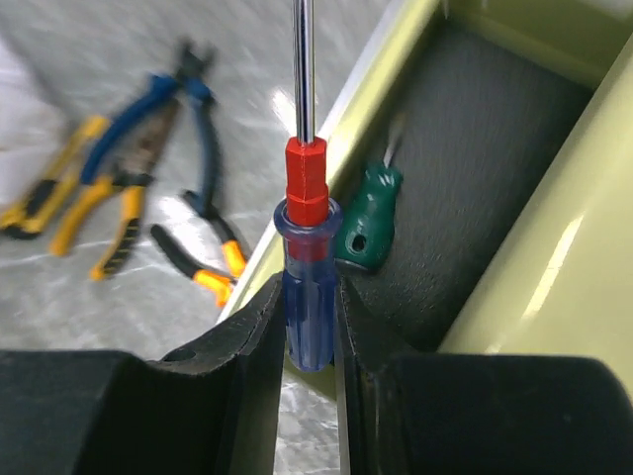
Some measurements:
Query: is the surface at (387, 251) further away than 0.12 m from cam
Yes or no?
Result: yes
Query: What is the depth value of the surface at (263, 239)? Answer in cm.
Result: 19 cm
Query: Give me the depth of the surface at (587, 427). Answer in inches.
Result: 1 in
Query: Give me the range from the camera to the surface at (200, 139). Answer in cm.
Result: 31 cm
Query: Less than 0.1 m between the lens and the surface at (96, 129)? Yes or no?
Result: no
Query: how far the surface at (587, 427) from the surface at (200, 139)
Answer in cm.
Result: 32 cm
